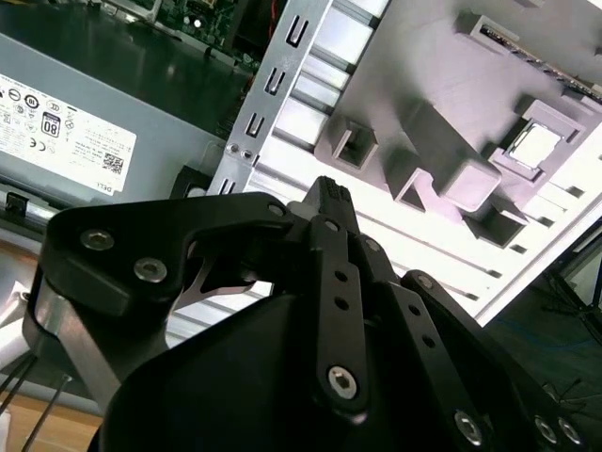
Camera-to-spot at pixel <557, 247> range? 40.7 centimeters
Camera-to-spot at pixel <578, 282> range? 130.5 centimeters
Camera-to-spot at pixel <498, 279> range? 43.4 centimeters
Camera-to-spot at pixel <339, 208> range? 14.2 centimeters
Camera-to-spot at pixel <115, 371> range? 6.5 centimeters
